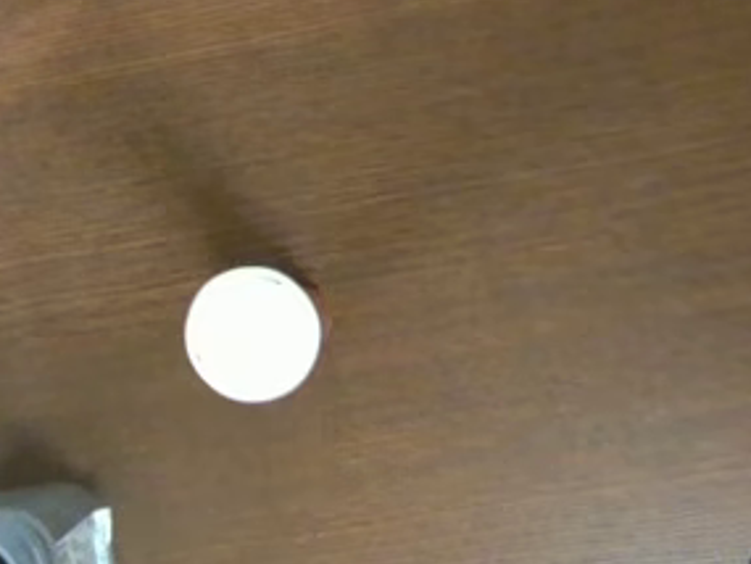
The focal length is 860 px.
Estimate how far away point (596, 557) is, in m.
0.352
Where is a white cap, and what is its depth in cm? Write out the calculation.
Pixel: (256, 328)
Endpoints: (204, 285), (299, 380)
Size in the image = √((299 - 204)² + (380 - 285)²) = 134 px
Actual size ≈ 3.5 cm
Distance from the camera = focal length · actual size / size in the image = 860 · 3.5 / 134 = 22.5 cm
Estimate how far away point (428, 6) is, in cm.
35.2
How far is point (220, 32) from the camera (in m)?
0.357
